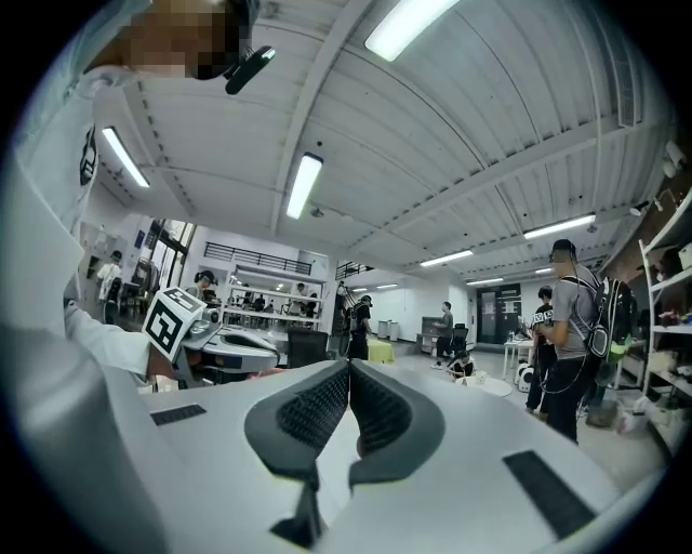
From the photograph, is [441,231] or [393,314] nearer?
[441,231]

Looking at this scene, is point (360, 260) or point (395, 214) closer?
point (395, 214)

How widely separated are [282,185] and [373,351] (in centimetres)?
343.5

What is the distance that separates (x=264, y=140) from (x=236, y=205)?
1832 millimetres

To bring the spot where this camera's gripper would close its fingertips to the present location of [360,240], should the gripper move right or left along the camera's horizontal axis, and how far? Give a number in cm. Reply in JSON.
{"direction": "right", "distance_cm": 29.6}

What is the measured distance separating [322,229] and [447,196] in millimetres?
2638

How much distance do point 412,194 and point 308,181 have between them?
1.546 meters

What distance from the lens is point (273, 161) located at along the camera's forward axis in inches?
71.44

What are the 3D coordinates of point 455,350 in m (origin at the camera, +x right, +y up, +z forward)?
(3.504, -2.357, 4.554)

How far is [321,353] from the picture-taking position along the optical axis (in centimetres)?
209.0

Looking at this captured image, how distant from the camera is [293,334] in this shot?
78.06 inches

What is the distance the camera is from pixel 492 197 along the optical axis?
1.866 meters

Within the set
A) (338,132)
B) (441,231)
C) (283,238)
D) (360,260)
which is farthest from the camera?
(360,260)

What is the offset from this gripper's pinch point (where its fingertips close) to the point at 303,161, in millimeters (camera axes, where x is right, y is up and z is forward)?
(-463, 1251, 1329)

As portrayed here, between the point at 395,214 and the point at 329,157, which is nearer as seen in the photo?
the point at 329,157

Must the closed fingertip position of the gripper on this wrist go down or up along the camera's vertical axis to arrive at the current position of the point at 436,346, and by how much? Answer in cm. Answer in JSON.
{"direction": "down", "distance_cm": 226.2}

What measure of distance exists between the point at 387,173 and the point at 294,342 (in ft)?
8.357

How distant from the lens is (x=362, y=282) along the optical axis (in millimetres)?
6481

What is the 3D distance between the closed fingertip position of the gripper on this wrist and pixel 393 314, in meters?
6.326

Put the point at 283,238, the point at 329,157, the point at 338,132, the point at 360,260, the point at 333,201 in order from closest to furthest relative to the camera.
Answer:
1. the point at 338,132
2. the point at 329,157
3. the point at 333,201
4. the point at 283,238
5. the point at 360,260

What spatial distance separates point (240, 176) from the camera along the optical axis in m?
2.045

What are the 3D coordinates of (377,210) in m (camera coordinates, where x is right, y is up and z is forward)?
(0.514, 1.212, 2.761)

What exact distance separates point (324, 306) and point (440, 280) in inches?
156.24

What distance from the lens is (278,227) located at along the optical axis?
12.108 feet

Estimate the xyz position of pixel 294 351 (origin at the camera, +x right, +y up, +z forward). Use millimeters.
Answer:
(-713, -954, 1975)

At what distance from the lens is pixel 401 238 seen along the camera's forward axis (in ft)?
11.912

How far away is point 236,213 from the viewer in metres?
3.077
